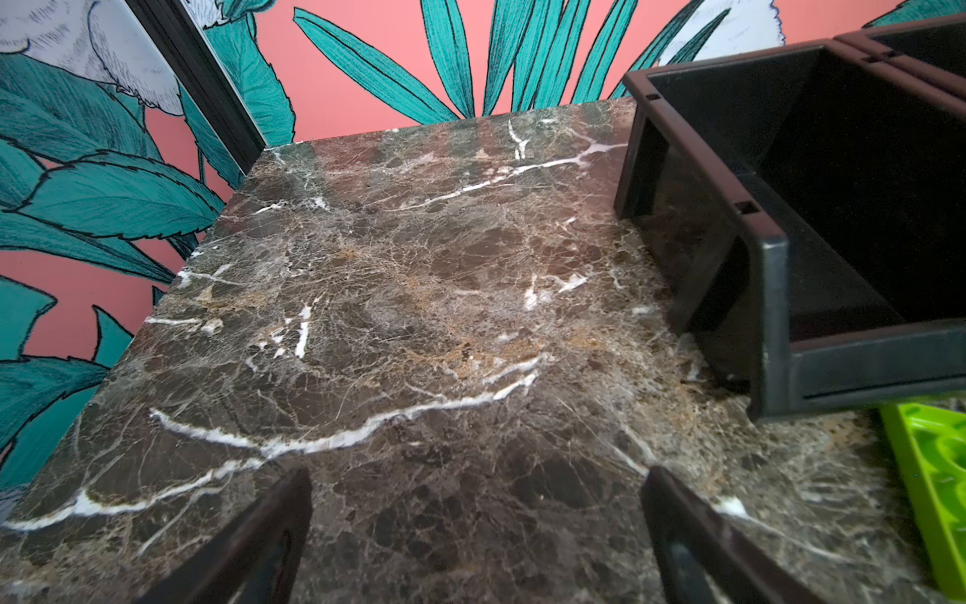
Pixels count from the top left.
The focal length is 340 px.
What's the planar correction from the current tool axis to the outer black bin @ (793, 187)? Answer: 21.3cm to the right, then 4.5cm up
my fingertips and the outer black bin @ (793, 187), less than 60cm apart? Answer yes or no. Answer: yes
